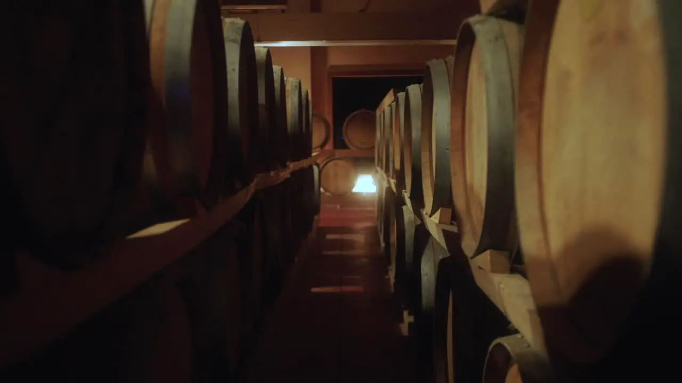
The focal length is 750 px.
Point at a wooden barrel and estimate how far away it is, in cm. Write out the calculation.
Position in the image: (485, 132)
Endpoints: (479, 252), (487, 17)
Size in the image = √((487 - 479)² + (252 - 17)²) = 235 px
True size ≈ 60.0 cm
Depth = focal length · true size / size in the image = 750 · 60.0 / 235 = 191.5 cm
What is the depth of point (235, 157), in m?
2.294
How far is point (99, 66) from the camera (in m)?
1.727
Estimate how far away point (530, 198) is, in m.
1.784
